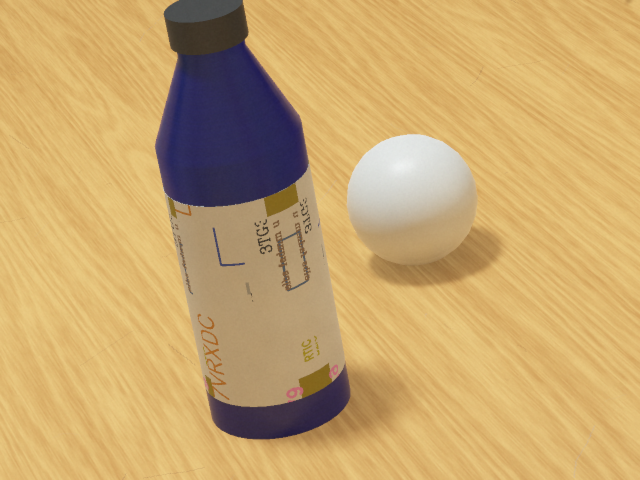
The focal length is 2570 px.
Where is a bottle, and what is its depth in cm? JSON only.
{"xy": [247, 232], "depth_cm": 96.7}
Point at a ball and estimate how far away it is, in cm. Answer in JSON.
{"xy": [412, 199], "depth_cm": 108.6}
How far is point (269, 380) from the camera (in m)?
0.994
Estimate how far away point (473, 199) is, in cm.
110.3
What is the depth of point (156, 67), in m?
1.384
